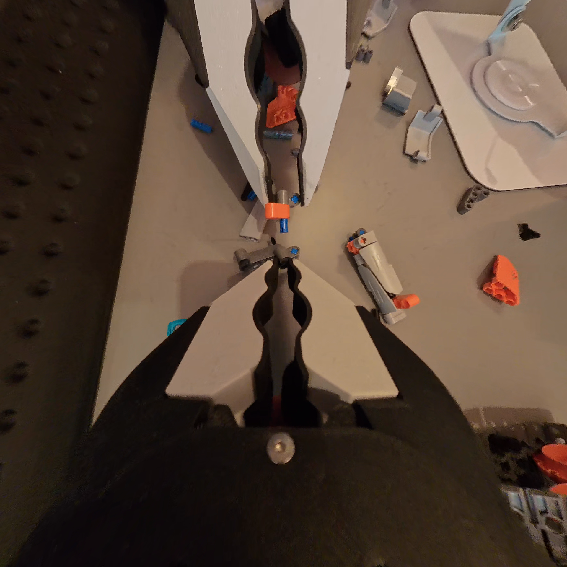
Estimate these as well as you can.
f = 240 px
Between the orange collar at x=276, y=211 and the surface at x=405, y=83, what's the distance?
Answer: roughly 0.219 metres
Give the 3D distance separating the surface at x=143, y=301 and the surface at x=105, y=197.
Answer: roughly 0.070 metres
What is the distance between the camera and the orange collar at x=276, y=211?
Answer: roughly 0.134 metres
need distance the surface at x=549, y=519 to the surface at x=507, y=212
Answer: roughly 0.221 metres
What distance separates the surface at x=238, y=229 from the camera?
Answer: roughly 0.176 metres
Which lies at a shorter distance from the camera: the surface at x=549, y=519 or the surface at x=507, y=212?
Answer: the surface at x=549, y=519
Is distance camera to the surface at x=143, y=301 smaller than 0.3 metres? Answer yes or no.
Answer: yes
